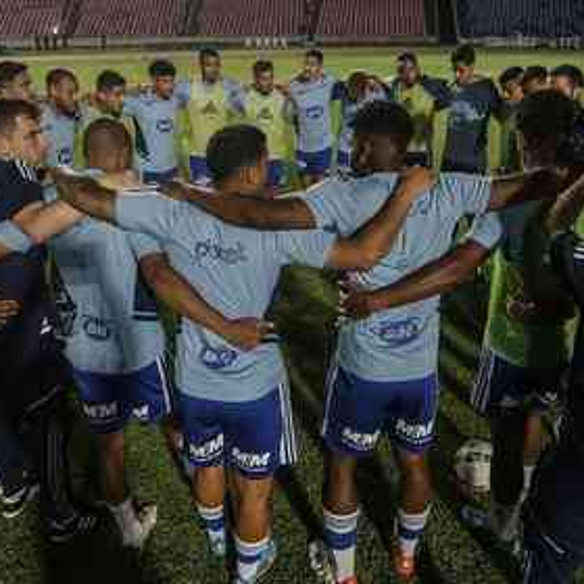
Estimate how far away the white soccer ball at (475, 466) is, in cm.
476.2
